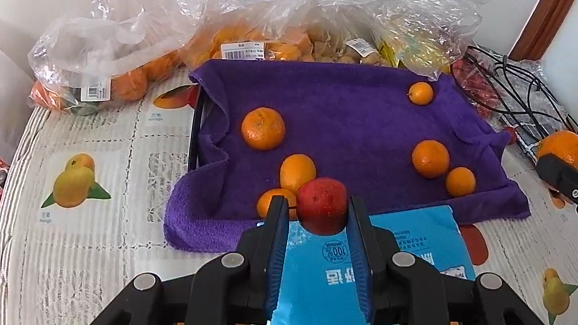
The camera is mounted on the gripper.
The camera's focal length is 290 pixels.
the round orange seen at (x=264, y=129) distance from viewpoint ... 271 millimetres
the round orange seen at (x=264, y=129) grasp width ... 43 millimetres
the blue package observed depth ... 147 millimetres
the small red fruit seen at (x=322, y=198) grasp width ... 20 millimetres
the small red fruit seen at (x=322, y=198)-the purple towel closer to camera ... The small red fruit
